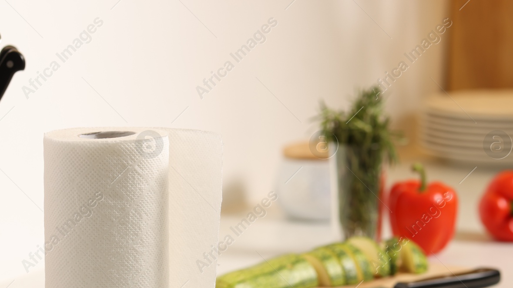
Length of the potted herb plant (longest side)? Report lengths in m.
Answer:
0.18 meters
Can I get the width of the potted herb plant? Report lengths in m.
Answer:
0.08 meters
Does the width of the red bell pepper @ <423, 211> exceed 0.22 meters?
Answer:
No
